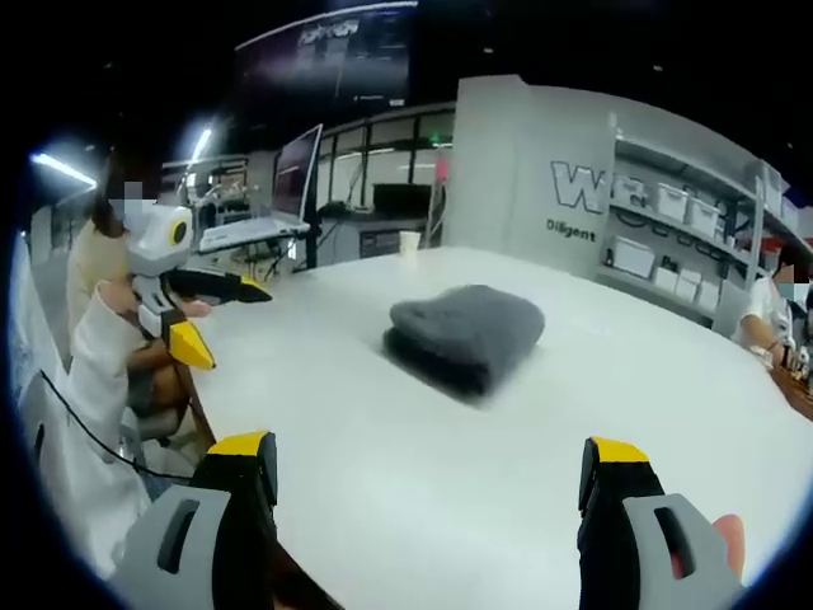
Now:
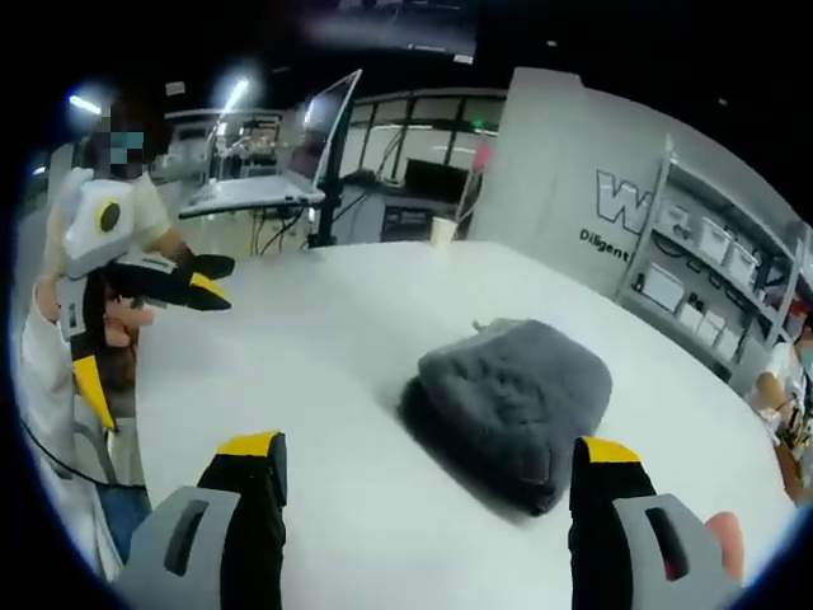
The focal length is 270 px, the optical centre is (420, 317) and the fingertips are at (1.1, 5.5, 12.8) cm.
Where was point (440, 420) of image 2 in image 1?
[410, 345]
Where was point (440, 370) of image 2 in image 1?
[402, 312]
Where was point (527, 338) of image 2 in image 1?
[469, 293]
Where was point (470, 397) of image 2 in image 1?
[427, 325]
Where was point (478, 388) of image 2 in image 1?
[433, 320]
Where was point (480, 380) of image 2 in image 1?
[434, 317]
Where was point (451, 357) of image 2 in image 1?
[411, 307]
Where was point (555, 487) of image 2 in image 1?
[489, 366]
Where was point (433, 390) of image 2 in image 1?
[401, 326]
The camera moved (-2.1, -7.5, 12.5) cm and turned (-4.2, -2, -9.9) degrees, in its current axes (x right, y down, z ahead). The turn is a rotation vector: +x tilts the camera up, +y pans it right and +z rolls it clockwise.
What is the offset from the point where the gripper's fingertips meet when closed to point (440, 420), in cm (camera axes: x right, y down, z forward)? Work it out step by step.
In image 1: (410, 345)
Lens distortion: small
With the camera's turn undone = (410, 345) rotated by (4.2, 2, 9.9) degrees = (416, 324)
Parallax in y = 324 - 420 = -96 px
Pixels from centre = 324 - 317 = 7 px
Depth = (focal length * move down - pixels from centre * move ahead) / parallax = (270 * (-7.5) - 7 * 12.5) / (-96) = (-2025 - 87.5) / (-96) = -2112.5 / (-96) = 22.0 cm
Right of the camera: about 1.7 cm
Down from the camera: about 8.8 cm
Offset = (right, down, depth) - fingertips = (1.7, 8.8, 22.0) - (1.1, 5.5, 12.8) = (0.6, 3.3, 9.2) cm
If I closed now, would that point be between the fingertips? no
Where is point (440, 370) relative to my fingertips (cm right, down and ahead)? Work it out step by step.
In image 1: (402, 312)
Lens distortion: small
With the camera's turn undone = (402, 312) rotated by (4.2, 2, 9.9) degrees = (414, 290)
Parallax in y = 290 - 370 = -80 px
Pixels from centre = 290 - 317 = -27 px
Depth = (focal length * move down - pixels from centre * move ahead) / parallax = (270 * (-7.5) - (-27) * 12.5) / (-80) = (-2025 - (-337.5)) / (-80) = -1687.5 / (-80) = 21.1 cm
Right of the camera = (x - centre x) * depth / focal length = (440 - 420) * 21.1 / 270 = 1.6 cm
Down from the camera = (y - centre y) * depth / focal length = (370 - 317) * 21.1 / 270 = 4.1 cm
Offset = (right, down, depth) - fingertips = (1.6, 4.1, 21.1) - (1.1, 5.5, 12.8) = (0.5, -1.4, 8.3) cm
If I closed now, would that point be between the fingertips? no
